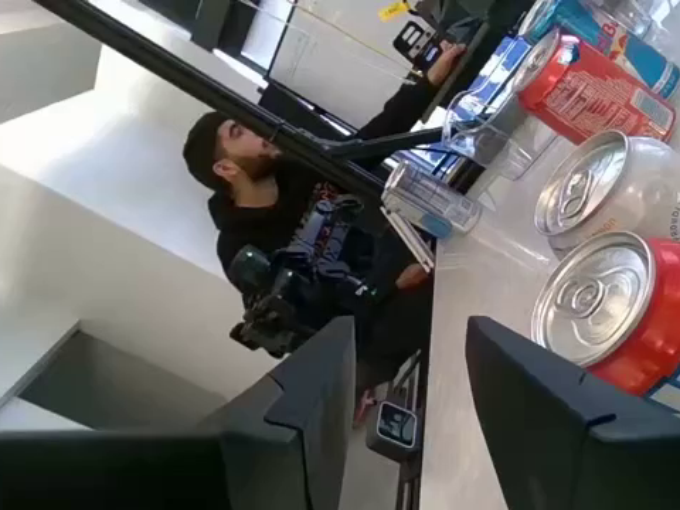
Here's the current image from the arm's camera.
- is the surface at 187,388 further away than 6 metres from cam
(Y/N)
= N
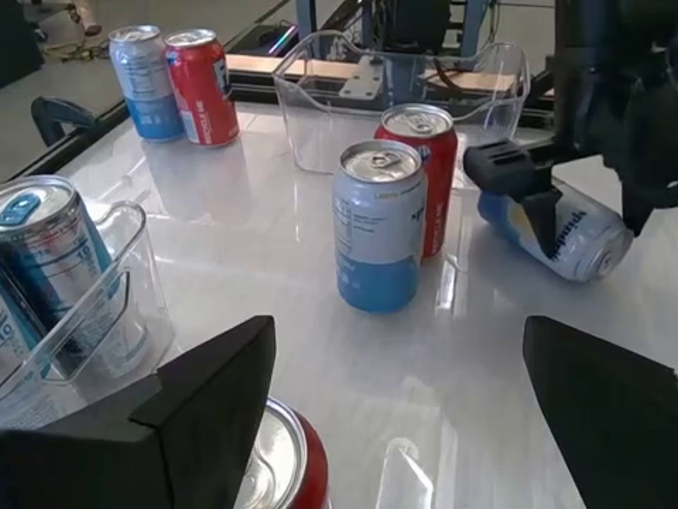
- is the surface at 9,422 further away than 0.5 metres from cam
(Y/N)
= N
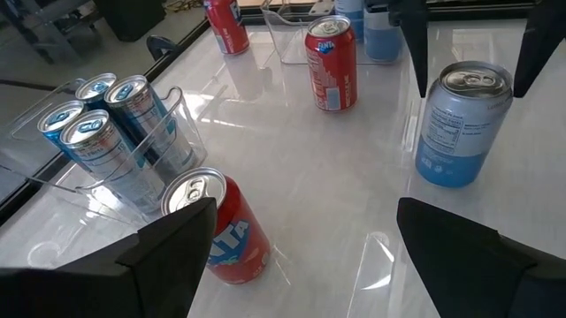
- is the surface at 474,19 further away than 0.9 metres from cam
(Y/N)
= N
